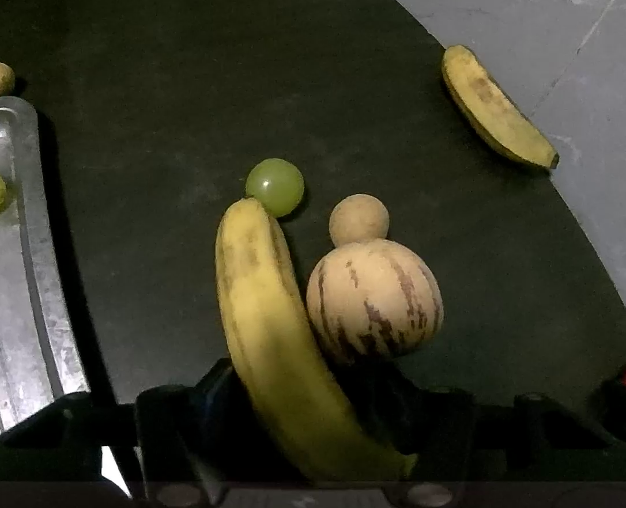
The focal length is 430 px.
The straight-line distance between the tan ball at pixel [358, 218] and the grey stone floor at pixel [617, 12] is 0.189 m.
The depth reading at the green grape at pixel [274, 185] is 0.185 m.
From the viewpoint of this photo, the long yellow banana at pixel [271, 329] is 0.145 m away.
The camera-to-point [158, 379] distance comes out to 0.163 m.
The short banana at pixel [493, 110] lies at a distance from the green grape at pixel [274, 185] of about 0.145 m.
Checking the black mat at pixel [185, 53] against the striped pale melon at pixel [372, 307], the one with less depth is the striped pale melon.
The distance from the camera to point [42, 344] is 0.156 m.
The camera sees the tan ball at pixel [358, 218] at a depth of 0.181 m.
